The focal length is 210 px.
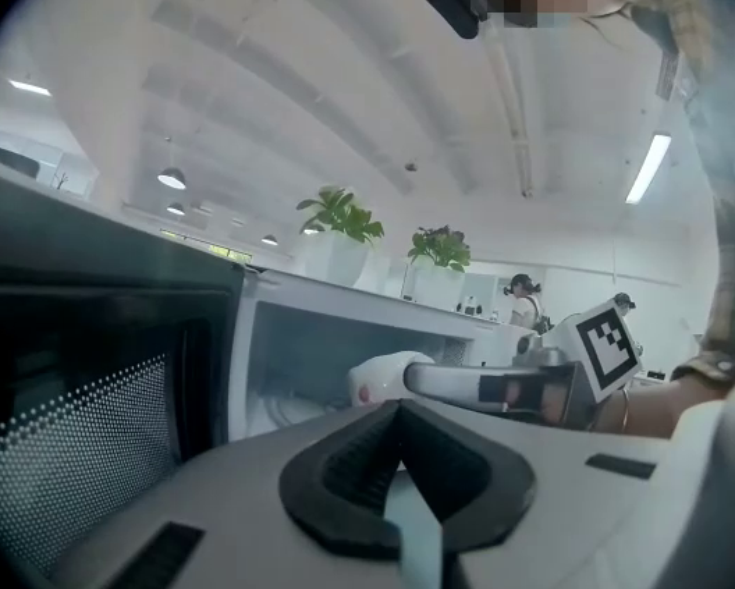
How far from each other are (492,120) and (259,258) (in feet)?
19.52

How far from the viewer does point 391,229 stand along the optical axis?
4.63 metres

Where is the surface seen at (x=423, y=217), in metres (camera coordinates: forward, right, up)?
(4.139, 1.164, 1.626)

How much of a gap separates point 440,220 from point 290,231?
13.438 ft

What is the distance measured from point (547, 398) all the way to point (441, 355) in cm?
22.7

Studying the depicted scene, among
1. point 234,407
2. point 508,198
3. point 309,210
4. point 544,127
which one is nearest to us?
point 234,407

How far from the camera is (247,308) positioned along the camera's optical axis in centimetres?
18.0

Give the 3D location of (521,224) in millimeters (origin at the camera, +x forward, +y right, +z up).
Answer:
(2902, 2599, 1208)

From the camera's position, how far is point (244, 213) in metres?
5.14

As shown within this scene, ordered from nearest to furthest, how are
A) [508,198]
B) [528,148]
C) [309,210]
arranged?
[309,210] → [528,148] → [508,198]

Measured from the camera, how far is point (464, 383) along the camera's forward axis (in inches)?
5.33

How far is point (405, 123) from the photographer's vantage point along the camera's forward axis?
2.47 m

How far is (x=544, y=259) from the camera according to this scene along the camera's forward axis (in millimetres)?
2625

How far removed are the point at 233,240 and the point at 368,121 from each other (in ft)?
14.86

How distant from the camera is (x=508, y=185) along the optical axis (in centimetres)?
290.3

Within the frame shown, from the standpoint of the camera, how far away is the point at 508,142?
209.8 cm

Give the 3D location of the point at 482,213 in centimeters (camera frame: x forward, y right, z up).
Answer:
(336.2, 209.5, 151.4)

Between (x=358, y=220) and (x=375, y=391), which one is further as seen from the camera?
(x=358, y=220)

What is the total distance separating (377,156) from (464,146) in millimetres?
1519

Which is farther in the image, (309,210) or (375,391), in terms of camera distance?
(309,210)

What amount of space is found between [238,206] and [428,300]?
6.38 metres

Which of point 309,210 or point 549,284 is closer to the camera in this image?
point 309,210

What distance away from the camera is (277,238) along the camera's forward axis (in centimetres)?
560.6
